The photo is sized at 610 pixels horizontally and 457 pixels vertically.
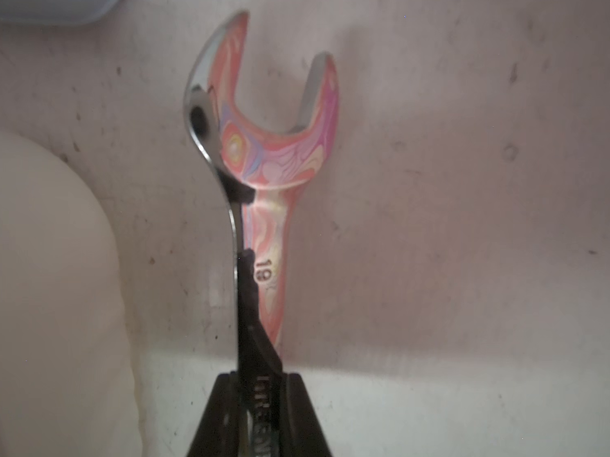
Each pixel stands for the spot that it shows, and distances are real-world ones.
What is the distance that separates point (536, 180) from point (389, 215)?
0.156 ft

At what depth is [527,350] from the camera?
11.9 centimetres

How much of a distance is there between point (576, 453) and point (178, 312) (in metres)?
0.177

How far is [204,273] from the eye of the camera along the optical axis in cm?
10.2

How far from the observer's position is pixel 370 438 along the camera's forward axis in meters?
0.126

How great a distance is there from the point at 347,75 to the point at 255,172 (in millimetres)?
44

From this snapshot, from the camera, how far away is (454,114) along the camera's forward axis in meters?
0.095

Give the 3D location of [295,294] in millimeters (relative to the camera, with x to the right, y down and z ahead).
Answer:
(-5, 24, 107)

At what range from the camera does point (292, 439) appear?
0.064 m

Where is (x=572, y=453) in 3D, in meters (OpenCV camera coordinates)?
(0.112, 0.089, 0.133)

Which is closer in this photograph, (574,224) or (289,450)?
(289,450)

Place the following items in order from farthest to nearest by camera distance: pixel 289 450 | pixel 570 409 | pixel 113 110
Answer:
pixel 570 409, pixel 113 110, pixel 289 450

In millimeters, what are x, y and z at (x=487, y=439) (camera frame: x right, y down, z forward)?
(77, 84, 129)

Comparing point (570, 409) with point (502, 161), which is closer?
point (502, 161)

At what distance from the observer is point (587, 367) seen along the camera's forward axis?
12.2 cm

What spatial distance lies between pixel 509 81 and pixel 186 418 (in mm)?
171

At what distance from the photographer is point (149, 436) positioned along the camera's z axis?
0.392 ft

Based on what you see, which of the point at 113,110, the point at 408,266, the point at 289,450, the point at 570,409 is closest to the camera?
the point at 289,450

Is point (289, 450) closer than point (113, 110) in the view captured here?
Yes

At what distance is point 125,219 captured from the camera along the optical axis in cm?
9.4

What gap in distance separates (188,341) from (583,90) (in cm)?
15.6

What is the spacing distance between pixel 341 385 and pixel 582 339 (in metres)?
0.091

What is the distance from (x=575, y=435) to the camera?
131mm
